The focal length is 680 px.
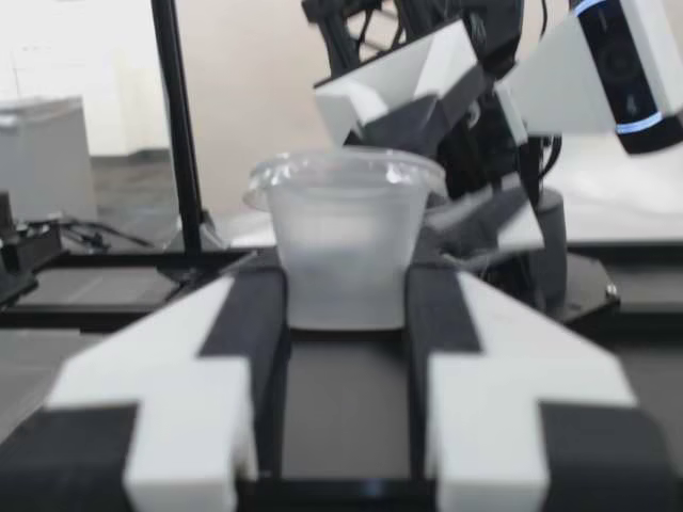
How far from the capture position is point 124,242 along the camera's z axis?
87.8 centimetres

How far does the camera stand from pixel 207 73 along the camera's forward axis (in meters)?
0.744

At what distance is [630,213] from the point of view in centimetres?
78.8

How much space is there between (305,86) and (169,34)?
15.7 centimetres

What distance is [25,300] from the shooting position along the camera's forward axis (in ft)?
2.285

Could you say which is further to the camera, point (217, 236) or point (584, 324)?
point (217, 236)

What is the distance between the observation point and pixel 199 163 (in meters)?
0.772

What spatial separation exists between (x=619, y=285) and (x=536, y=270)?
135 millimetres

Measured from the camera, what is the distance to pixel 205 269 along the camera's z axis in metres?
0.777

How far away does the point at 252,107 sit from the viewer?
30.01 inches

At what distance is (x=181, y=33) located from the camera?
715 mm

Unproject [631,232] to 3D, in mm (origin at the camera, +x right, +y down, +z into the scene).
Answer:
(314, -36, 728)

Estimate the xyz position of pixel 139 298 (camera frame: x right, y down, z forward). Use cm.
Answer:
(-20.8, 3.4, 70.8)

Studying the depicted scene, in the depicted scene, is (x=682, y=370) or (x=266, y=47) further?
(x=266, y=47)

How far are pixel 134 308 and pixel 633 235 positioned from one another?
0.517m

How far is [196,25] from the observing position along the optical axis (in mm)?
717

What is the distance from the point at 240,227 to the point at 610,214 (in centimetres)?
43.4

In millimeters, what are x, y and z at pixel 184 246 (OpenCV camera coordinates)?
(-181, -22, 796)

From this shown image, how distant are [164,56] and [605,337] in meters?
0.496

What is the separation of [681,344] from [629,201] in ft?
1.187

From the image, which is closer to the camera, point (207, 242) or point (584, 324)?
point (584, 324)
